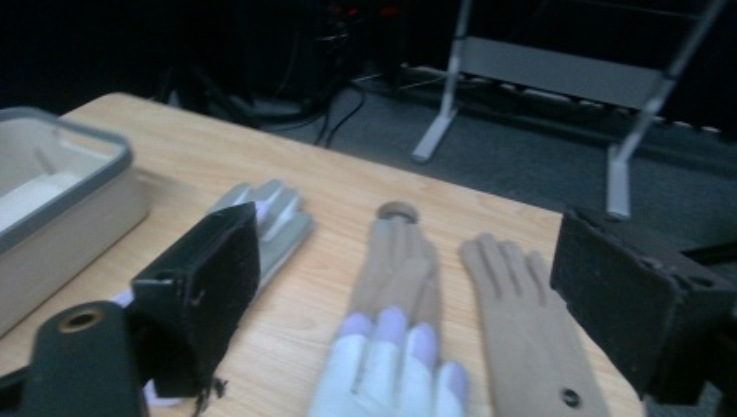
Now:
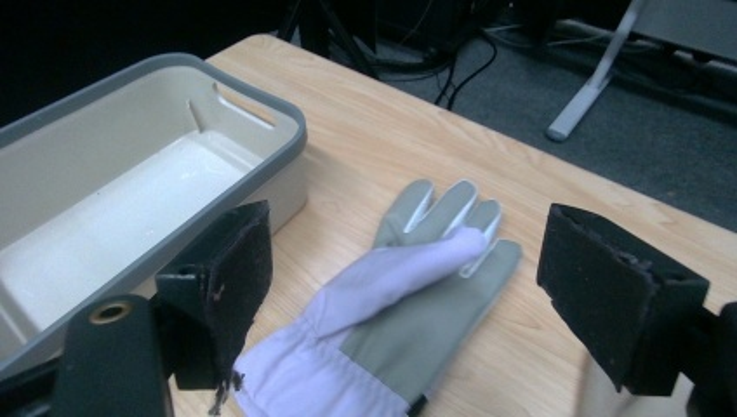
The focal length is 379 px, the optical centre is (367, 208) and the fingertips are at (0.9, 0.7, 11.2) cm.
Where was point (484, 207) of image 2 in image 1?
[286, 194]
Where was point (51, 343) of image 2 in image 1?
out of view
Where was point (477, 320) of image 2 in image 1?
[273, 268]
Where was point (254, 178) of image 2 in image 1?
[71, 194]
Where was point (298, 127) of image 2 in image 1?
[122, 150]
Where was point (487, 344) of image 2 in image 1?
[287, 285]
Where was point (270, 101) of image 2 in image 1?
[104, 135]
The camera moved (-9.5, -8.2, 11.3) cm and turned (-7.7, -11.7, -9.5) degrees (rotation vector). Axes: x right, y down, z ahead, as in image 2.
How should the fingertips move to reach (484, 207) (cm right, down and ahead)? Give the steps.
In image 1: (286, 194)
Lens distortion: small
Corrected for the turn = (286, 194) rotated by (7.7, 11.7, 9.5) degrees = (371, 137)
Disparity in x = 371 - 484 = -113 px
Pixels from centre = 371 - 367 = 4 px
Depth = (focal length * move right - pixels from centre * move ahead) / disparity = (379 * (-9.5) - 4 * 11.3) / (-113) = (-3600.5 - 45.2) / (-113) = -3645.7 / (-113) = 32.3 cm
Right of the camera = (x - centre x) * depth / focal length = (484 - 367) * 32.3 / 379 = 10.0 cm
Down from the camera = (y - centre y) * depth / focal length = (207 - 208) * 32.3 / 379 = -0.1 cm
From the fingertips = (right, down, depth) - fingertips = (10.0, -0.1, 32.3) - (0.9, 0.7, 11.2) = (9.1, -0.8, 21.1) cm
Between the fingers? no
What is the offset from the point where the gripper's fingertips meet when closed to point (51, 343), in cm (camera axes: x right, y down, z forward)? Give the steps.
In image 1: out of view, so can't triangulate
Estimated depth ~ 19.3 cm
Right of the camera ~ -16.3 cm
Down from the camera ~ 7.0 cm
From the fingertips = (right, down, depth) - fingertips = (-16.3, 7.0, 19.3) - (0.9, 0.7, 11.2) = (-17.2, 6.3, 8.1) cm
Between the fingers? no
